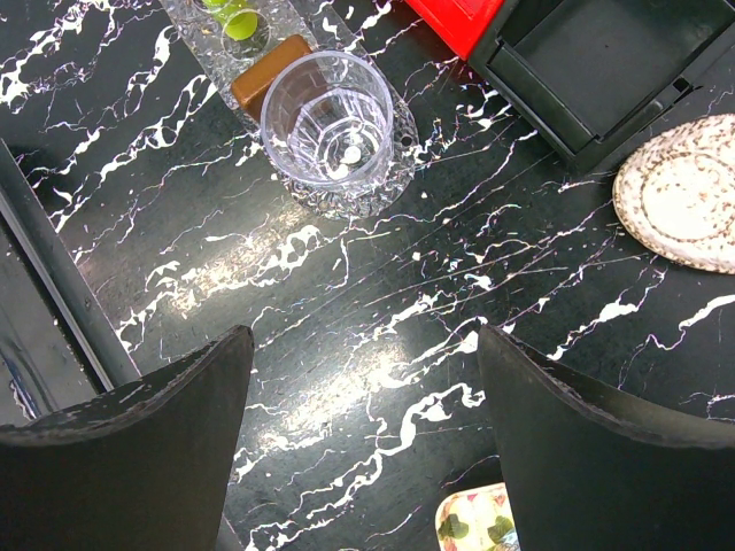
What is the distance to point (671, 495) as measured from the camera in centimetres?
5.7

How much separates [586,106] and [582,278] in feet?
0.43

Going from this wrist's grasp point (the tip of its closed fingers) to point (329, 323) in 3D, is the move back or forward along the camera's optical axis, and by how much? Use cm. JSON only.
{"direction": "forward", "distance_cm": 21.9}

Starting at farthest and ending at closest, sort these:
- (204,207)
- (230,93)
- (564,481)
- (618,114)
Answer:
1. (204,207)
2. (618,114)
3. (230,93)
4. (564,481)

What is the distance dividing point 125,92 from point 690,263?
1.576ft

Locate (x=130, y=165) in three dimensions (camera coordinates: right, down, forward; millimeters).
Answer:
(-215, -102, 397)

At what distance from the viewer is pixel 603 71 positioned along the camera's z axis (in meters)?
0.34

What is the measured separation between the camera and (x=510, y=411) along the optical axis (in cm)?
11.6

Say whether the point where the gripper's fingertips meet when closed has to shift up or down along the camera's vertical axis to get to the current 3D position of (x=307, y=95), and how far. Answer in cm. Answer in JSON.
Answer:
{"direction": "up", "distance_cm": 14.7}

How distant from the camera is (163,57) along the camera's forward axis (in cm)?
39.5

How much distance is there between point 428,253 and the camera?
1.174 feet

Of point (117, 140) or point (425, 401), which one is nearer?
point (425, 401)

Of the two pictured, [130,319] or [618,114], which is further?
[130,319]

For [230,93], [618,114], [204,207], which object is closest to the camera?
[230,93]

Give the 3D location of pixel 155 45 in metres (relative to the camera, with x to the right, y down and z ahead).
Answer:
(-0.193, -0.209, 0.396)

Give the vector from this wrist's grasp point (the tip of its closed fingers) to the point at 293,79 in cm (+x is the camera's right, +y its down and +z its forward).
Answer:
(-4.9, -14.8, 13.9)

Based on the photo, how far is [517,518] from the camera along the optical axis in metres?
0.11

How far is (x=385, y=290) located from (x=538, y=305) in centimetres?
11.9

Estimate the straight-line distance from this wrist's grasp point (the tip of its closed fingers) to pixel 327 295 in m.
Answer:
0.22

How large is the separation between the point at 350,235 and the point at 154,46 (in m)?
0.25

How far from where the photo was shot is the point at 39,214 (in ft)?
1.35

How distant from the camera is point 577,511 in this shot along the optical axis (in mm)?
80

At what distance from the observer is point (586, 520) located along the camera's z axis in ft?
0.25

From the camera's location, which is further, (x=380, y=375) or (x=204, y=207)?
(x=204, y=207)

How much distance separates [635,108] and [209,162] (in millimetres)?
342

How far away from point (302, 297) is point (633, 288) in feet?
0.84

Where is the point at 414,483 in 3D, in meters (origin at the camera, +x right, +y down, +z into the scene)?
(0.033, 0.162, 0.356)
